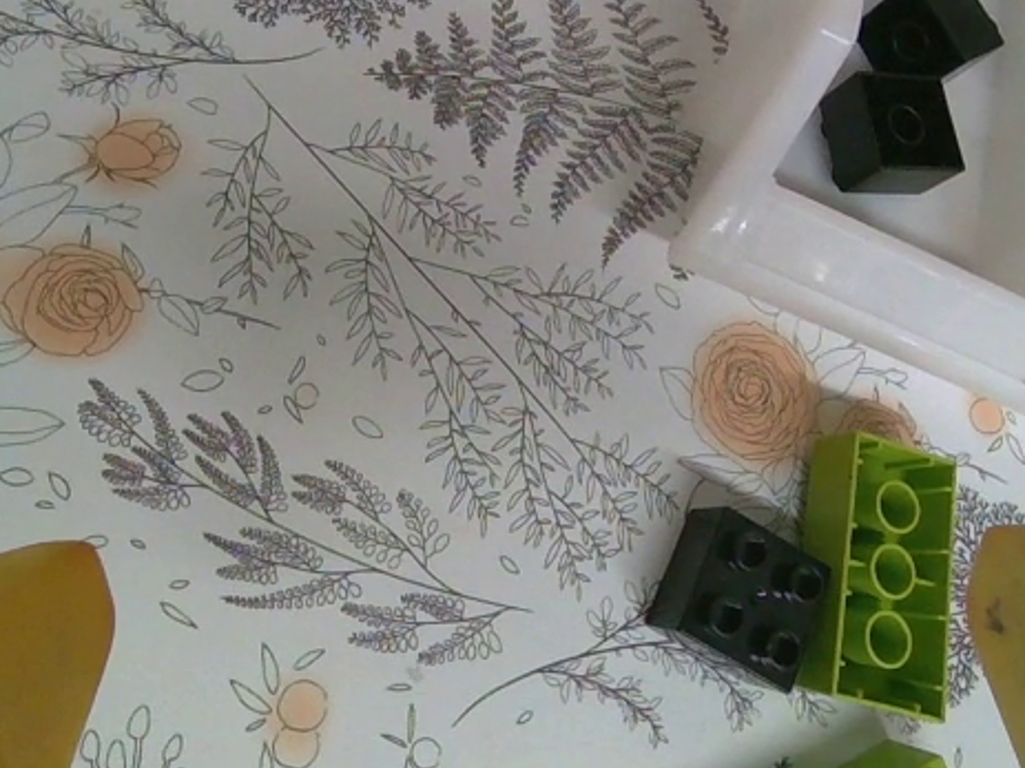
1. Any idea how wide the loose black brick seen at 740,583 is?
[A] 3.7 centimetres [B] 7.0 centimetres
A
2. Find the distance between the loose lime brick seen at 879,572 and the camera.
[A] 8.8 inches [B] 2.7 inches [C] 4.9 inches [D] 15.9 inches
A
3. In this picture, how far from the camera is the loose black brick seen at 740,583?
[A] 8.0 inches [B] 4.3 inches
A
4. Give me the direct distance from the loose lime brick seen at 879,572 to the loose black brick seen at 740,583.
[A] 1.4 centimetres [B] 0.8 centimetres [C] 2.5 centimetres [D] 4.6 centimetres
D
